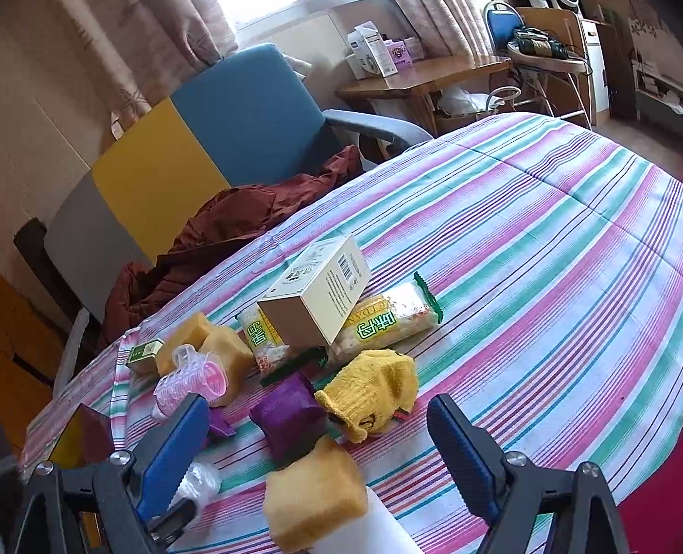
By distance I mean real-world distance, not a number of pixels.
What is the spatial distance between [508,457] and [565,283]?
0.216m

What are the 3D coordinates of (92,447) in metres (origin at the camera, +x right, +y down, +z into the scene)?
(-0.311, 0.205, 0.229)

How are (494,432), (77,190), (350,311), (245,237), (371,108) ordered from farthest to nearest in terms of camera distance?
(371,108) > (77,190) > (245,237) > (350,311) > (494,432)

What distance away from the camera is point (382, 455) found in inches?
7.14

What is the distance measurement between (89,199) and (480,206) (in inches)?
44.42

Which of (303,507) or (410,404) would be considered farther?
(410,404)

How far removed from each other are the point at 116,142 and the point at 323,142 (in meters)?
0.718

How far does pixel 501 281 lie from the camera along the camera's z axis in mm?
243

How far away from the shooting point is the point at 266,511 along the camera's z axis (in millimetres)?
128

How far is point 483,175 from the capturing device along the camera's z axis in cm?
35.8

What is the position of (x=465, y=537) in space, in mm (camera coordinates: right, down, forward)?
(82, 154, 118)

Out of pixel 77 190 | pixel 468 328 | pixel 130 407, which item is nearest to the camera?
pixel 468 328

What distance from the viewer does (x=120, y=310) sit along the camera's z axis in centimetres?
55.0

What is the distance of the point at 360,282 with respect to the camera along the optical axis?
11.18 inches

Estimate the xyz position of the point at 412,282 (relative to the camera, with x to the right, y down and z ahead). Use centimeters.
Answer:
(6.5, 0.5, 26.5)

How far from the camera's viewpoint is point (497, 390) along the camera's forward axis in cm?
18.2

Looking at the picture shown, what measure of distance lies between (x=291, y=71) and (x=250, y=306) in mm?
852

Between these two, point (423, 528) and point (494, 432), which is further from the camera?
point (494, 432)

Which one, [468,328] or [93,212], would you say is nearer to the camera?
[468,328]

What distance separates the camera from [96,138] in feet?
2.652

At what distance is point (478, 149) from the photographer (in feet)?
1.335

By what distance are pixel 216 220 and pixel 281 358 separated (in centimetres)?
39.7

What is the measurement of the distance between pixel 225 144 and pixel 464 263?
836 millimetres
